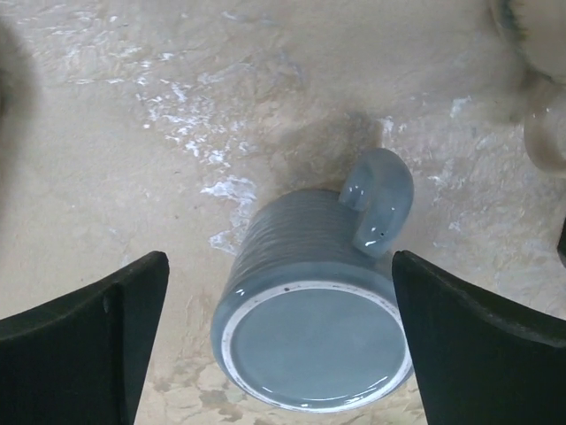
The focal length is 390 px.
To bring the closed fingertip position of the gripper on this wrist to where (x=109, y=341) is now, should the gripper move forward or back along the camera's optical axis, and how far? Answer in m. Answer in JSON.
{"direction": "back", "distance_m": 0.050}

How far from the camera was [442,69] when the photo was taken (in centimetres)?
19.7

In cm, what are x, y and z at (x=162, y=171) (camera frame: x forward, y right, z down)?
(23.0, -7.2, -2.5)

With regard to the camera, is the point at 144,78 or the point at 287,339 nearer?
the point at 287,339

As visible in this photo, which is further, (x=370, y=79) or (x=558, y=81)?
(x=370, y=79)

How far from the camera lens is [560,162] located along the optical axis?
0.176 metres

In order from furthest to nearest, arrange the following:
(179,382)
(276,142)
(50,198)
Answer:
(179,382)
(50,198)
(276,142)

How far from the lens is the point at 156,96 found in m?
0.209

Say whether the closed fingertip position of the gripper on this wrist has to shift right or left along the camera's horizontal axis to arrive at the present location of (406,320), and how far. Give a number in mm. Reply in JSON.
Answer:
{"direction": "right", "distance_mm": 45}

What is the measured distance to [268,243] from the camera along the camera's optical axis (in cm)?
18.4

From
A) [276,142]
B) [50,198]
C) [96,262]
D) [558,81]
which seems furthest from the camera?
[96,262]

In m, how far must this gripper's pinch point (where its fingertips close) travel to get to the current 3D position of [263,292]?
0.023

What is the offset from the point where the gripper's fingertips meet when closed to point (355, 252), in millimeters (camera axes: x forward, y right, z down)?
(17, 33, 0)

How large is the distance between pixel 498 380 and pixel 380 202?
0.296ft

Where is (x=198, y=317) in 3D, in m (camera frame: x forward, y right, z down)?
(0.287, -0.063, 0.079)

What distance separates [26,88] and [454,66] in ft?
0.749

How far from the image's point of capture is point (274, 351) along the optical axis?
0.595ft

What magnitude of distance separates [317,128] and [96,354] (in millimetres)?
159

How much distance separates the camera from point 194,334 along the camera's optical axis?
0.296 meters

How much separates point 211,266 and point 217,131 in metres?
0.096

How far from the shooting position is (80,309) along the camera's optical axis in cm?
8.7

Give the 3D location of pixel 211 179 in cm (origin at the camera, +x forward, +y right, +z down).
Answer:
(23.2, -4.3, -2.0)

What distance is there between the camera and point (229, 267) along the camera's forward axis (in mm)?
263

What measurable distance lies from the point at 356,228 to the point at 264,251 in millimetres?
45

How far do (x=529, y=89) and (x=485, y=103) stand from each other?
0.072ft

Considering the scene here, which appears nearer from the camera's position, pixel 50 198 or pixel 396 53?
pixel 396 53

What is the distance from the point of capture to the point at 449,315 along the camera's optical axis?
100 mm
